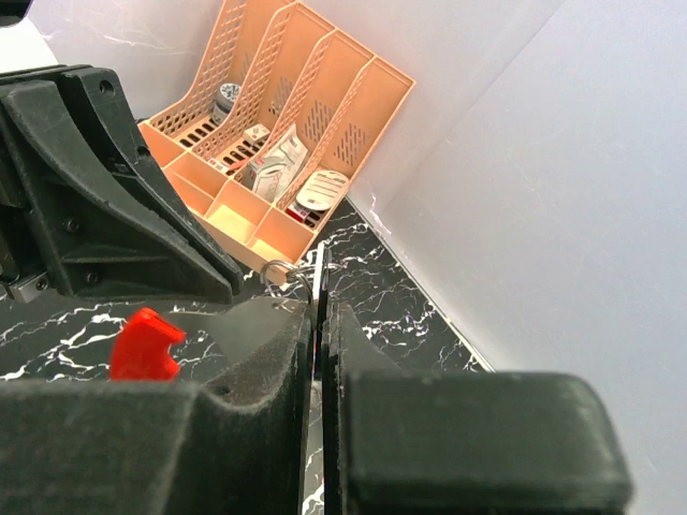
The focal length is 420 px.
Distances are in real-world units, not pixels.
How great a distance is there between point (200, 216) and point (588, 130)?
587 mm

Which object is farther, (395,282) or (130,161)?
(395,282)

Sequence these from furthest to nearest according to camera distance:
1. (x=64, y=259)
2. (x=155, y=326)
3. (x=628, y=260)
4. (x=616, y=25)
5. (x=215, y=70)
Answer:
(x=215, y=70) > (x=628, y=260) > (x=616, y=25) > (x=64, y=259) > (x=155, y=326)

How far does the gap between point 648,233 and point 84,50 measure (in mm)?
881

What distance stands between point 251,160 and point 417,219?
1.118 ft

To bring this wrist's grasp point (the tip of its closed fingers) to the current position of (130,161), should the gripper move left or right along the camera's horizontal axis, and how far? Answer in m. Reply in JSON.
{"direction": "left", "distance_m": 0.093}

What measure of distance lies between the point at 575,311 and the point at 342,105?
1.670 feet

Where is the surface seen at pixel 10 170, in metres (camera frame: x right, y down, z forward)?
(-0.137, -0.037, 0.171)

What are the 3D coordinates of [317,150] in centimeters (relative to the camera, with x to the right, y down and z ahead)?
(-4.8, -19.5, 74.5)

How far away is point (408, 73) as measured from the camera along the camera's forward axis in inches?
29.53

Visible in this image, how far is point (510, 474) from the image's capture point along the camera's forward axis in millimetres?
30

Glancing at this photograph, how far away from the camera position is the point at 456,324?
82.0 cm

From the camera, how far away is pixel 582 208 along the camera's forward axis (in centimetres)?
62.6

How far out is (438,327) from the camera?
2.617 ft

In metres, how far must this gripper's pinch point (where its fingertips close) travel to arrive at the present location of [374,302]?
0.624

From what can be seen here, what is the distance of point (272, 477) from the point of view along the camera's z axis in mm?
63

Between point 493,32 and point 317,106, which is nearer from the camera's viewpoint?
point 493,32

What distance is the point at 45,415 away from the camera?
0.032 m

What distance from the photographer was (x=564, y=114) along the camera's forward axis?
1.984ft

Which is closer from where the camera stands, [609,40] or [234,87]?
[609,40]

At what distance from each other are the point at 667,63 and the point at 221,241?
2.143 ft

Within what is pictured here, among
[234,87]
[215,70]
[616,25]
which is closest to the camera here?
[616,25]

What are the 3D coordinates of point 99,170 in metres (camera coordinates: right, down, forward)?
(-0.107, -0.040, 0.183)

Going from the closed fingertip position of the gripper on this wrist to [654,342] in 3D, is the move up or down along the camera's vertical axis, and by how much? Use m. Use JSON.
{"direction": "down", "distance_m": 0.103}

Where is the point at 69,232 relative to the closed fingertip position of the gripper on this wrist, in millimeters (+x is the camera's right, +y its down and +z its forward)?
(-120, -30, 46)

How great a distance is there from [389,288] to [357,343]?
0.708 metres

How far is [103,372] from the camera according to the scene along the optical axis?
519mm
